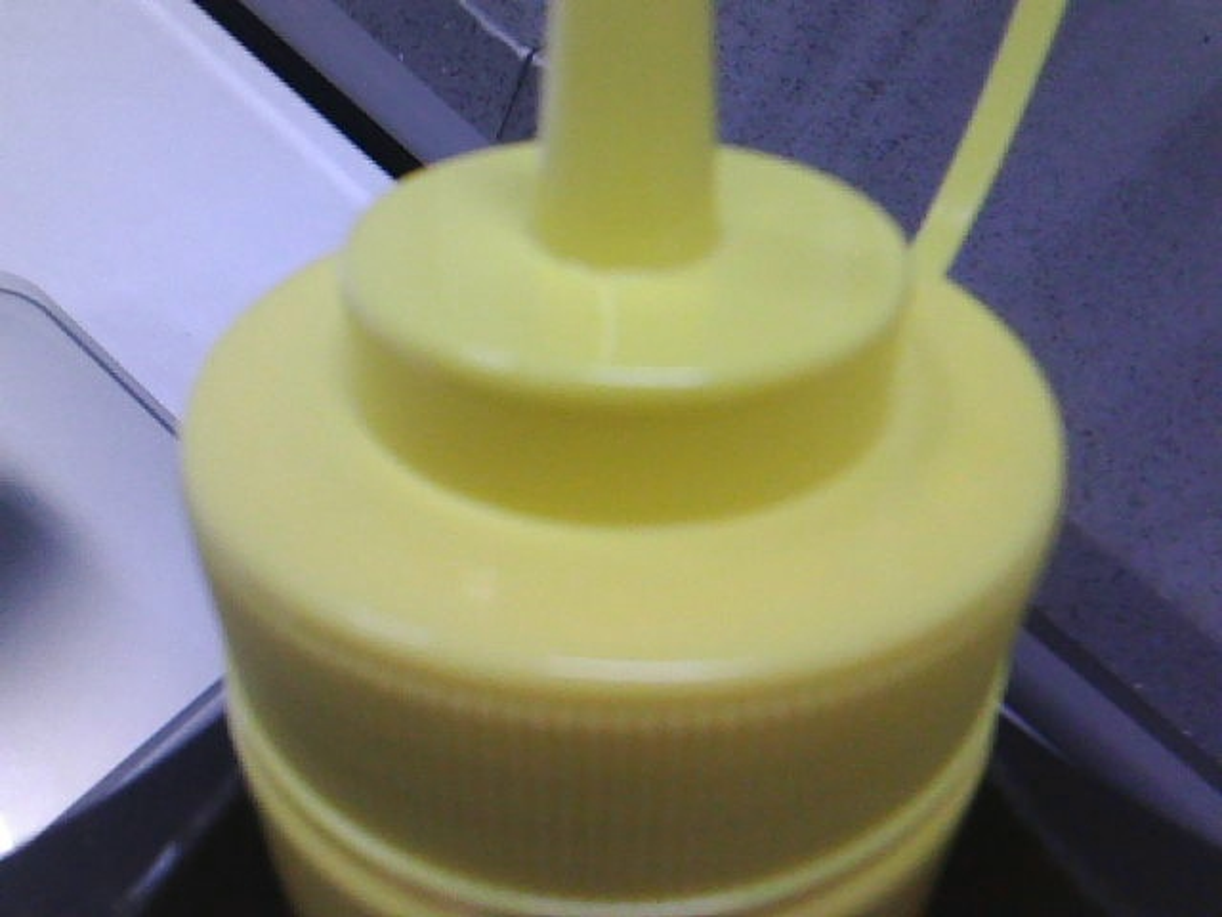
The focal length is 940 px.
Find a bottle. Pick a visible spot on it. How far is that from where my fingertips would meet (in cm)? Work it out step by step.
Where the fingertips would meet: at (629, 694), depth ≈ 11.7 cm
Bottle: at (625, 501), depth ≈ 6.0 cm
Ahead = object depth - fingertip depth = 6.0 - 11.7 = -5.7 cm
Right of the fingertips ≈ -0.2 cm
Down from the fingertips ≈ -2.8 cm
Distance = √(ahead² + right² + down²) = √((-5.7)² + (-0.2)² + (-2.8)²) = 6.4 cm
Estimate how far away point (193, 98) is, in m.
0.382
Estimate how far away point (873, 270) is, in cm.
7.0
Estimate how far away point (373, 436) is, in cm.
6.5
